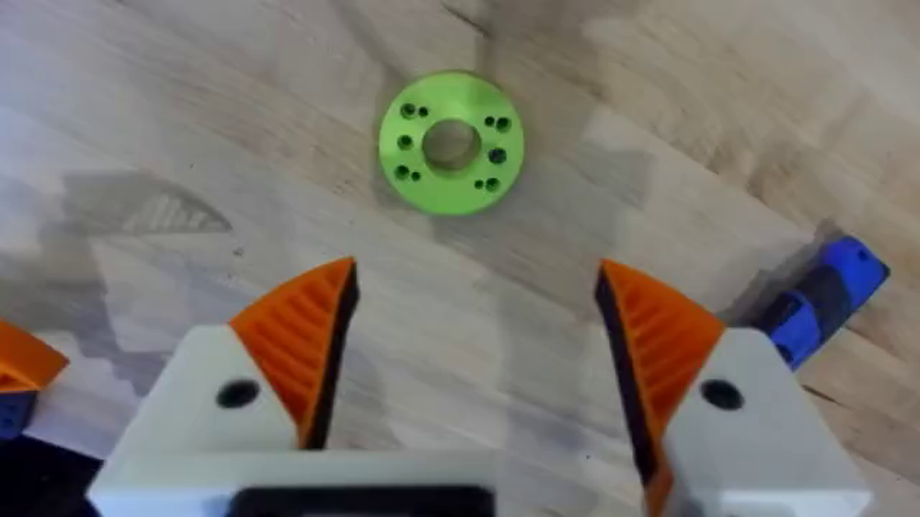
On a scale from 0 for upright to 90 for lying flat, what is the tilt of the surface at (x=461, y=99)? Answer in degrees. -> 85°.
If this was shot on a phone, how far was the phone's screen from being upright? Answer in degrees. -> 64°.
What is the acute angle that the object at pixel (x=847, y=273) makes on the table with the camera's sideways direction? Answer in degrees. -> 53°.
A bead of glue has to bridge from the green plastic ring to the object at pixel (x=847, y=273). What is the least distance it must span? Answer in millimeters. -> 210mm.
